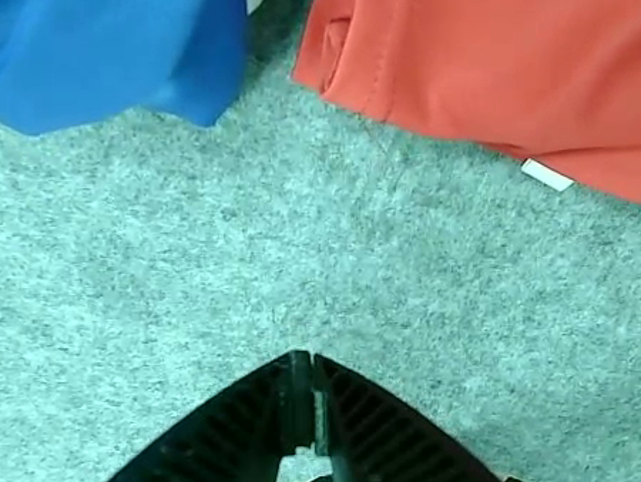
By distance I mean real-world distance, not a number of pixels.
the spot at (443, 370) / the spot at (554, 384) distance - 42 millimetres
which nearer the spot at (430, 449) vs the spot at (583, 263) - The spot at (430, 449)
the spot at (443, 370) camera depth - 227 millimetres
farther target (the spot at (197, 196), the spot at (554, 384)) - The spot at (554, 384)
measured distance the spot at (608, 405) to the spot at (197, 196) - 168 millimetres
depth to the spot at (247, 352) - 224 millimetres
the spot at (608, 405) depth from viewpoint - 237 millimetres
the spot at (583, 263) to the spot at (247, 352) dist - 116 millimetres
